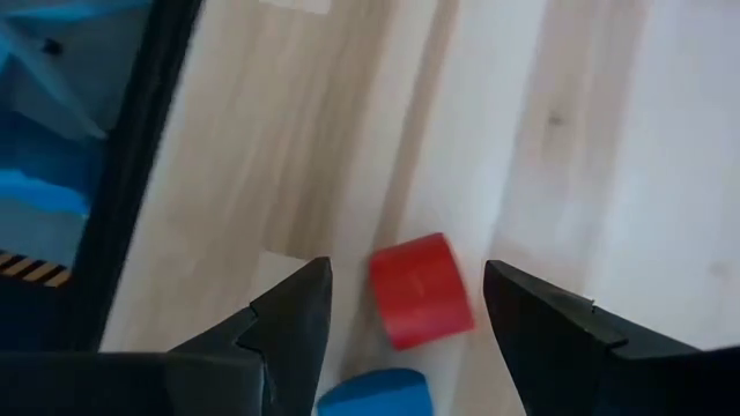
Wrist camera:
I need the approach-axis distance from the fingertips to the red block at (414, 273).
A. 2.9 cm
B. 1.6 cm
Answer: B
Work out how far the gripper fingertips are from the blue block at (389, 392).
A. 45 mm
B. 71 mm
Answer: A
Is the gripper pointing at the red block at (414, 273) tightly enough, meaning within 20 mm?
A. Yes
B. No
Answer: A
